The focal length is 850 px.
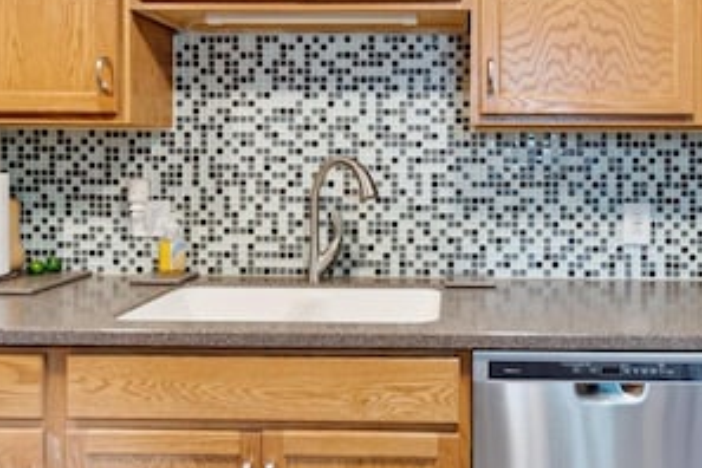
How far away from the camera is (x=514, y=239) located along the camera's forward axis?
2449mm

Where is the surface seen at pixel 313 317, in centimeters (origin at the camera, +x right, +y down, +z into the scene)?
(-10, 23, 242)

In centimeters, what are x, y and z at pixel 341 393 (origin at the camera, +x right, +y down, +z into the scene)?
(-1, 33, 183)

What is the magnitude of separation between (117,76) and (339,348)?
0.96 meters

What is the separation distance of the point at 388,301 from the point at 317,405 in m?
0.58

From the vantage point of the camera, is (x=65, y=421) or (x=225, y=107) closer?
(x=65, y=421)

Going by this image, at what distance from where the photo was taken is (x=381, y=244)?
2521mm

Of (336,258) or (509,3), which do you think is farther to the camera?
(336,258)

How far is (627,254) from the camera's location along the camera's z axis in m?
2.40

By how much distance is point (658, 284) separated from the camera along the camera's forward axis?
233 centimetres

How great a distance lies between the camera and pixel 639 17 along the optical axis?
2.02 m

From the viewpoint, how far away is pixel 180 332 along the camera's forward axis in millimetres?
1849

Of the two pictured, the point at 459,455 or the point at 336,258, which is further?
the point at 336,258

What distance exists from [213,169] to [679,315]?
1381 mm

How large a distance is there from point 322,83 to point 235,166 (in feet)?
1.16

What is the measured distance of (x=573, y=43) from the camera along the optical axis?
2045 mm

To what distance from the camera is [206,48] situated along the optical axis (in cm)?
254

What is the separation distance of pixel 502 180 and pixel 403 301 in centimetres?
46

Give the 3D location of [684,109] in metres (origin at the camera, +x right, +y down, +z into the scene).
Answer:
(0.83, -0.31, 2.04)

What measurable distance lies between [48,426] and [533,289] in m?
1.21

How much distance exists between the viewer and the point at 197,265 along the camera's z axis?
260 centimetres
